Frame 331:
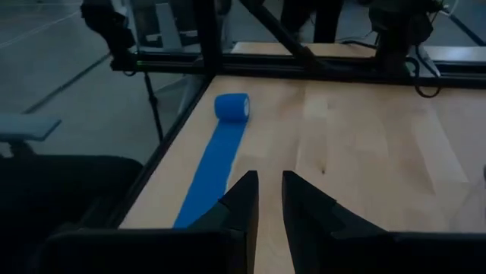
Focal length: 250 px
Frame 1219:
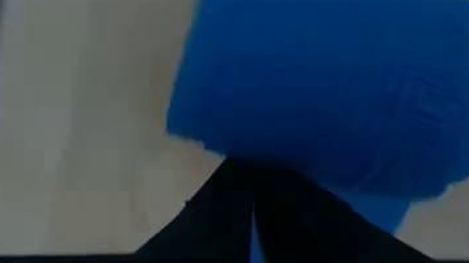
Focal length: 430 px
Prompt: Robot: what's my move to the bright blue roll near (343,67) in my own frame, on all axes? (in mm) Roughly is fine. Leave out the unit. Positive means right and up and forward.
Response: (+16, +29, -9)

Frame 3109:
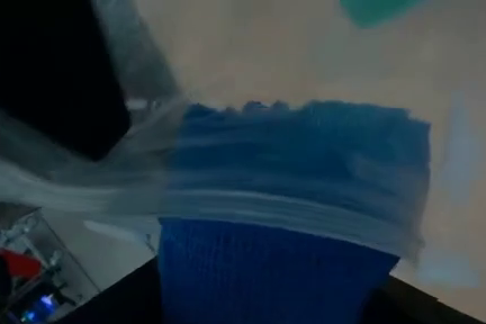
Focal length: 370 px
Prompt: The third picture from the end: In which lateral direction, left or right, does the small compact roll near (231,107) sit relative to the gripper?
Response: left

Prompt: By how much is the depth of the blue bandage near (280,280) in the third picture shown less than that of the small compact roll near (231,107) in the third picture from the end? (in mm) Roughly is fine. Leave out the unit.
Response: 345

